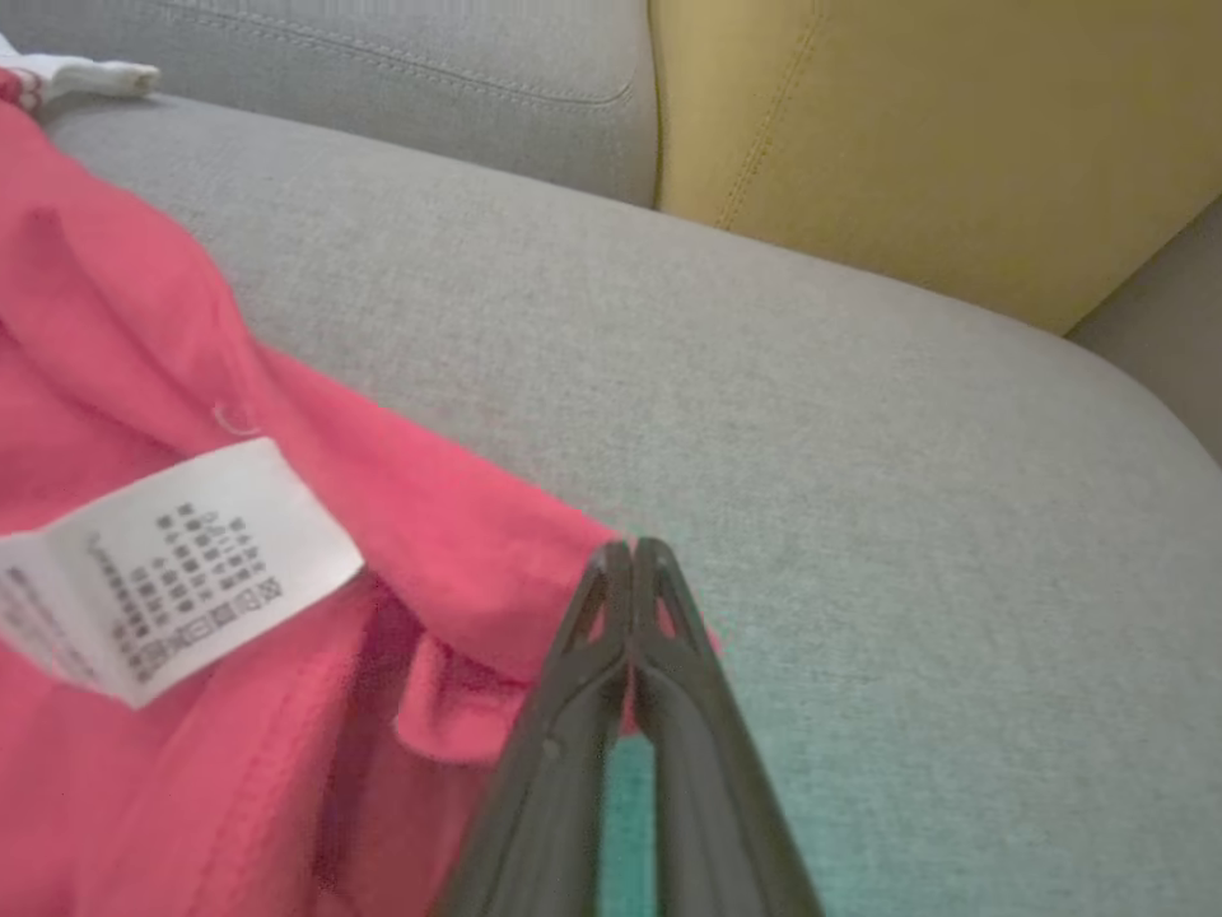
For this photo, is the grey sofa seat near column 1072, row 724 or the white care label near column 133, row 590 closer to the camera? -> The white care label.
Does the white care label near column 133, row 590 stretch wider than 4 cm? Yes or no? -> No.
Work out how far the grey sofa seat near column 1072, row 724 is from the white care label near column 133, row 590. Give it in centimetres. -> 21.6 cm.
